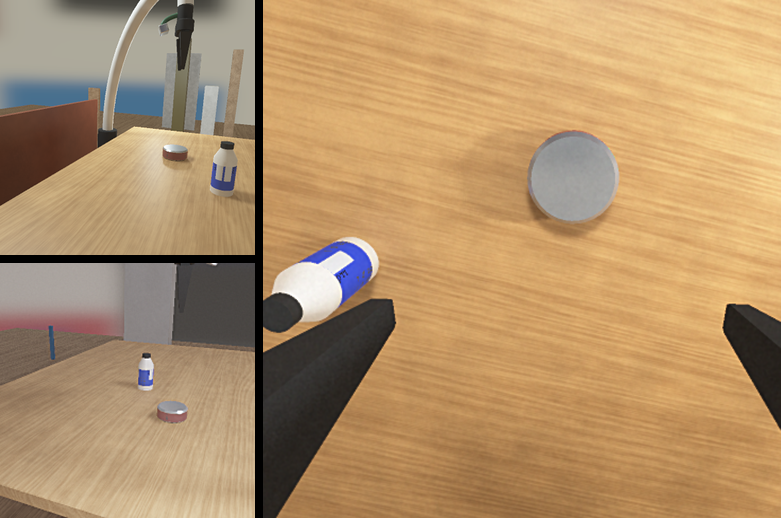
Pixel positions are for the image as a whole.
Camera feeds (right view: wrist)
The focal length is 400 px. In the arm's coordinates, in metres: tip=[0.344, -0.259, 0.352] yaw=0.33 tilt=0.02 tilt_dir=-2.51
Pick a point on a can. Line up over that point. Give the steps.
Can: pixel (573, 176)
Going straight down, the gripper lands at: (567, 176)
Offset right in the image: about 0.005 m
Offset up in the image: about 0.000 m
Image right, in the arm's axes = (cos(yaw), sin(yaw)) = (cos(0.33), sin(0.33)) = (0.946, 0.324)
Image up, in the arm's axes = (-sin(yaw), cos(yaw)) = (-0.324, 0.946)
Move = offset right * image right + offset up * image up = 0.005 * (0.946, 0.324) + 0.000 * (-0.324, 0.946) = (0.005, 0.002) m
New position = tip + move = (0.344, -0.259) + (0.005, 0.002) = (0.349, -0.257) m
Distance to move = sqrt(0.005^2 + 0.002^2) = 0.005 m
Lined up to begin with (within 0.02 m)? 0.005 < 0.02, so yes
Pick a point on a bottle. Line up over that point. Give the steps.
Bottle: pixel (317, 284)
Going straight down, the gripper lands at: (567, 176)
Offset right in the image: about -0.214 m
Offset up in the image: about -0.086 m
Image right, in the arm's axes = (cos(yaw), sin(yaw)) = (cos(0.33), sin(0.33)) = (0.946, 0.324)
Image up, in the arm's axes = (-sin(yaw), cos(yaw)) = (-0.324, 0.946)
Move = offset right * image right + offset up * image up = -0.214 * (0.946, 0.324) + (-0.086) * (-0.324, 0.946) = (-0.175, -0.151) m
New position = tip + move = (0.344, -0.259) + (-0.175, -0.151) = (0.169, -0.410) m
Distance to move = sqrt((-0.175)^2 + (-0.151)^2) = 0.231 m
Lined up to begin with (within 0.02 m)? 0.231 >= 0.02, so no
